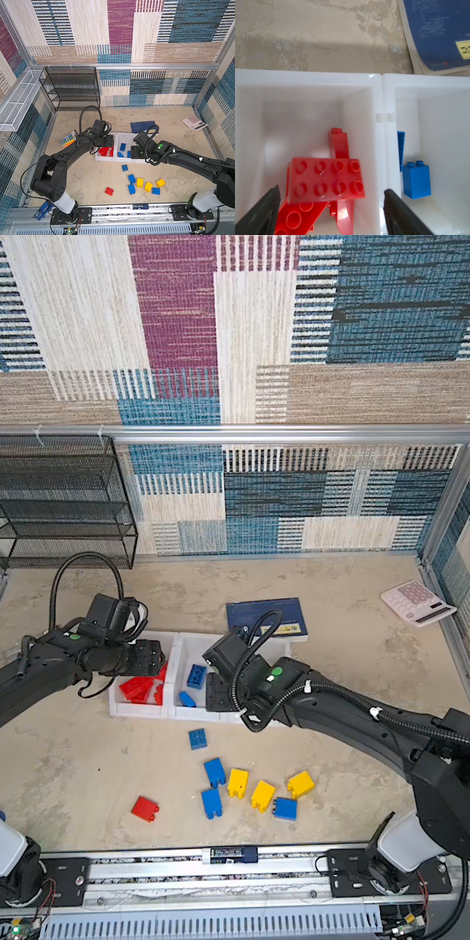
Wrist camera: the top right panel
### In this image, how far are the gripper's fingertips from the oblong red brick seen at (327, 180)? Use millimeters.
25mm.

